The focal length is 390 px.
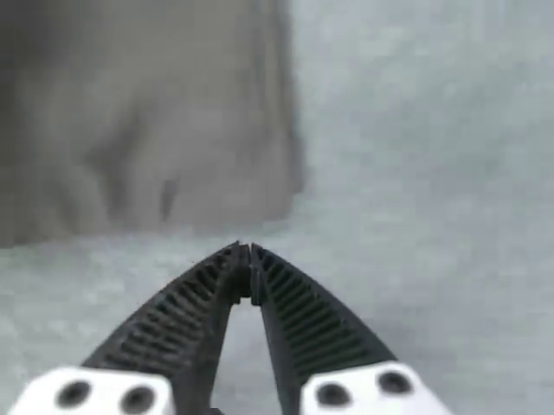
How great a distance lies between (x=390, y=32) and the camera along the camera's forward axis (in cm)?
22.8

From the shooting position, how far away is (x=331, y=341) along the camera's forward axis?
9.0cm

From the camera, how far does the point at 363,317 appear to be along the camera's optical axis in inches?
9.84

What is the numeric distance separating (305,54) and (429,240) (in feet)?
0.449

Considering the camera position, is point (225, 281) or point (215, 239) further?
point (215, 239)

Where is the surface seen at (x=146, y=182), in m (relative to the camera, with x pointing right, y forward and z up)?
(-0.073, 0.230, 0.012)

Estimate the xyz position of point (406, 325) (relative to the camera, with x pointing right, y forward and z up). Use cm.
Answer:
(8.6, 25.3, -7.9)

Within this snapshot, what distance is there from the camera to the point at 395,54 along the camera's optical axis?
23.0 cm

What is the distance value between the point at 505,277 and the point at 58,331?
0.919 feet

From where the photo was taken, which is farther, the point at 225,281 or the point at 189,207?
the point at 189,207

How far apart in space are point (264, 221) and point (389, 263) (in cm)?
8.3

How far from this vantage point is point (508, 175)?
0.244m

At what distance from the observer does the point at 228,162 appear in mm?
232

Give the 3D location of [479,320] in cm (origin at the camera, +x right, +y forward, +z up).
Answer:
(13.4, 25.6, -7.6)

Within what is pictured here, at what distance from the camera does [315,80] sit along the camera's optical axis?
0.751 ft

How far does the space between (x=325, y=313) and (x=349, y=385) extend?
0.024 meters

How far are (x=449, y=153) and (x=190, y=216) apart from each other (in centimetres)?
16.1

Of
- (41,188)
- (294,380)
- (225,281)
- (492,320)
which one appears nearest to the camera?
(294,380)

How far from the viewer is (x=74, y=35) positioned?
0.217m

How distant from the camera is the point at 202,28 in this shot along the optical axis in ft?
0.726

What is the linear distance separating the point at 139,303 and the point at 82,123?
11.1 cm

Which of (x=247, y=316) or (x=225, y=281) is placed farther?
(x=247, y=316)

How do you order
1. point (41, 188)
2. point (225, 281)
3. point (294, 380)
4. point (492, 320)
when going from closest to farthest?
point (294, 380) → point (225, 281) → point (41, 188) → point (492, 320)
